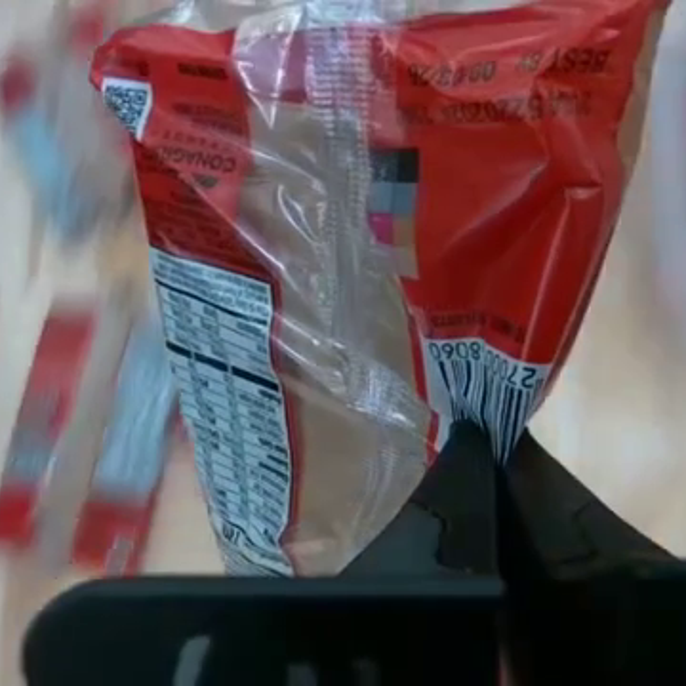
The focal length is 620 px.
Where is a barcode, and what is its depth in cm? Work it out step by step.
Position in the image: (481, 383)
Edge pixels: (426, 374), (529, 414)
Apparent size = √((529 - 426)² + (414 - 374)²) = 110 px
Real size ≈ 2.0 cm
Depth = focal length × real size / apparent size = 620 × 2.0 / 110 = 11.3 cm
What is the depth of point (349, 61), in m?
0.113
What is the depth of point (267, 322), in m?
0.130
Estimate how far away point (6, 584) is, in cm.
38.2
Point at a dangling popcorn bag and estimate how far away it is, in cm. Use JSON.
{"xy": [383, 143], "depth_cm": 11.1}
